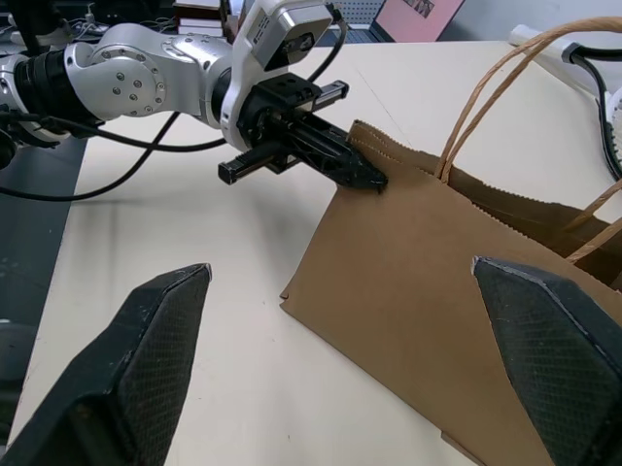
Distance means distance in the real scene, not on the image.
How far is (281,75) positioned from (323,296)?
156 millimetres

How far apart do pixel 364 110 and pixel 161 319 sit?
1.533 ft

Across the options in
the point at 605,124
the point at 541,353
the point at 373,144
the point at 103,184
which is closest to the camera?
the point at 541,353

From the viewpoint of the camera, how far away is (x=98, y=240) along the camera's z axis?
32.8 cm

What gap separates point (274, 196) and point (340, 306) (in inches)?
5.90

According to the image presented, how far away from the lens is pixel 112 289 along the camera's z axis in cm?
30.1

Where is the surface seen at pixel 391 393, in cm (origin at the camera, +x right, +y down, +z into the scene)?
(6.1, 11.4, 27.0)

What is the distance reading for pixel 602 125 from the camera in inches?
20.81

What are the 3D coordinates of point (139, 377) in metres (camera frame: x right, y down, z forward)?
(-0.027, 0.024, 0.062)

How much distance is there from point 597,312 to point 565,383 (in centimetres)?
1.4

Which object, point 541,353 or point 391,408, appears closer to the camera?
point 541,353

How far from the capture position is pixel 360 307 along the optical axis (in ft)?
0.85

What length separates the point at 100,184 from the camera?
14.36 inches

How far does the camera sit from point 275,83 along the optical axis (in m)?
0.25

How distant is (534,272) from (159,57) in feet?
0.87

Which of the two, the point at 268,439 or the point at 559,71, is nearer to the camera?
the point at 268,439

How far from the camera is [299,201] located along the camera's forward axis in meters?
0.38

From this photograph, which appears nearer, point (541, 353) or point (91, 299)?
point (541, 353)

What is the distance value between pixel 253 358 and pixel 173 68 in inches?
8.37

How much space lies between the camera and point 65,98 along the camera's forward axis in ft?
0.89

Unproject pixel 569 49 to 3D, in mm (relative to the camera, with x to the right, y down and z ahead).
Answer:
(416, -290, 598)

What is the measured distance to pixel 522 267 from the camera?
3.40 inches

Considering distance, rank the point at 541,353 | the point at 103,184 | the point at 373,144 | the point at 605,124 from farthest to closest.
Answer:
the point at 605,124, the point at 103,184, the point at 373,144, the point at 541,353
